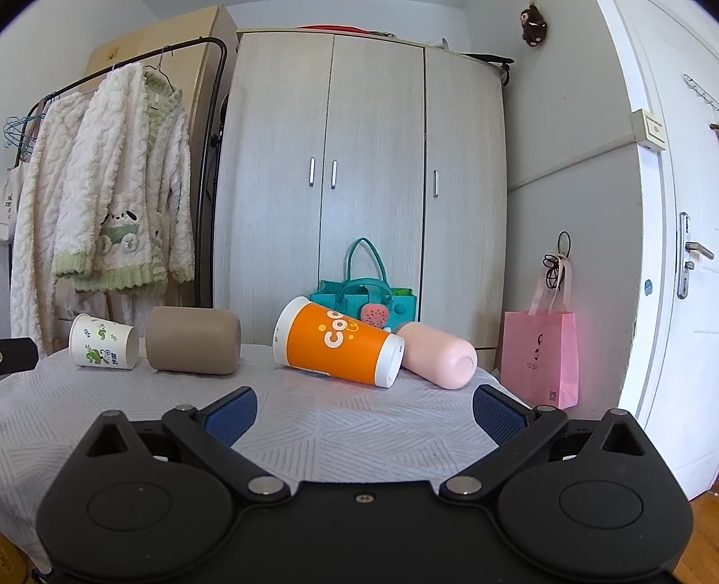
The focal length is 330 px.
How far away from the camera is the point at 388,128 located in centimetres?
105.4

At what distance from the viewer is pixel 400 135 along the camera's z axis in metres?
1.07

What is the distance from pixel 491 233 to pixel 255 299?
896 mm

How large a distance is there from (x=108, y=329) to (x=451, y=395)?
0.41m

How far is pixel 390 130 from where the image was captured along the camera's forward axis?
3.466 ft

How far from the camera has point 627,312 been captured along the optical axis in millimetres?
615

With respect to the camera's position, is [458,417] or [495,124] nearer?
[458,417]

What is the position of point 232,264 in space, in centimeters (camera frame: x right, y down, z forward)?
(-42.8, -16.1, 103.7)

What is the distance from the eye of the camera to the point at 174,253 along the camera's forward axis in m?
0.93

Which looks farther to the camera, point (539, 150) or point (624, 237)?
point (539, 150)

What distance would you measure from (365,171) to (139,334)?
37.77 inches

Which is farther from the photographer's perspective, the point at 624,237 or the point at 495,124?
the point at 495,124

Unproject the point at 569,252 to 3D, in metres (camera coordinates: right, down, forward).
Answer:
(0.627, -0.184, 0.861)

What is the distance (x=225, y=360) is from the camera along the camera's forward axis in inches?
13.62

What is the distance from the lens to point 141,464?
0.180 feet

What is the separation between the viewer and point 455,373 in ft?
1.17

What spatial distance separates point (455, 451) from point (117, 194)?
0.89 m

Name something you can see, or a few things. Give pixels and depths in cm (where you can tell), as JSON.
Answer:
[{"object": "wardrobe", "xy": [360, 189], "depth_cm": 107.4}, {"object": "pink paper bag", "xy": [539, 355], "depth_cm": 87.7}, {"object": "door", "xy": [683, 252]}, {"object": "teal bag", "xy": [364, 301], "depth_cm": 91.9}, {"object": "grey patterned cloth", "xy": [315, 431], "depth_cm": 25.9}]
